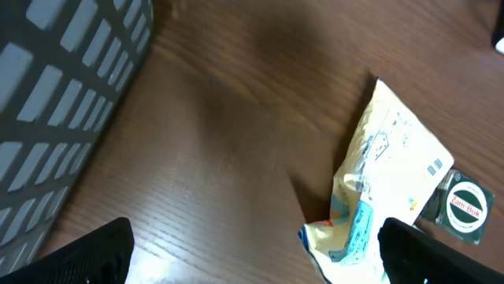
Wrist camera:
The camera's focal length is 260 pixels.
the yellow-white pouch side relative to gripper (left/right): Right
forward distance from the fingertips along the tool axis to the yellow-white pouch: 14.5 cm
